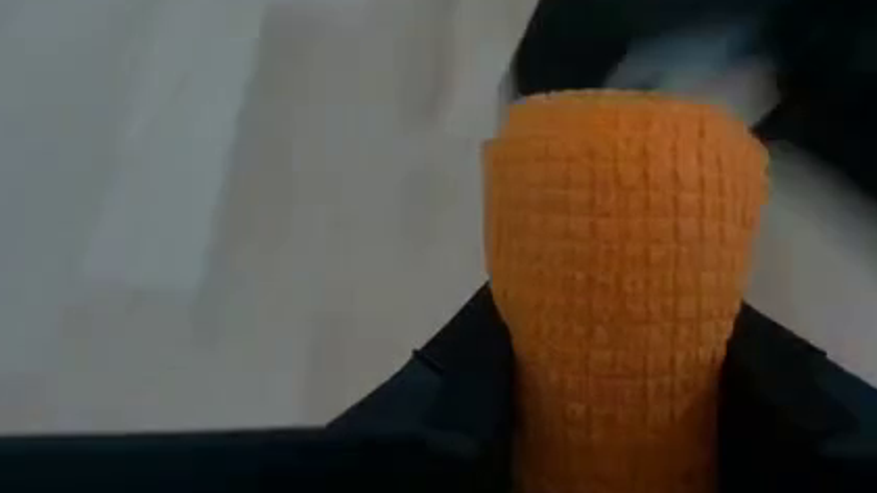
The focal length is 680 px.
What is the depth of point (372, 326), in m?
0.251
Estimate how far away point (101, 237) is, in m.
0.250
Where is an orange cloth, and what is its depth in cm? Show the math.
Pixel: (625, 172)
Opposite edges: (506, 323), (731, 323)
Size in pixels = 731 - 506 = 225 px
True size: about 2.7 cm
Depth = focal length * true size / size in pixels = 680 * 2.7 / 225 = 8.2 cm
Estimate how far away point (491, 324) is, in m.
0.083
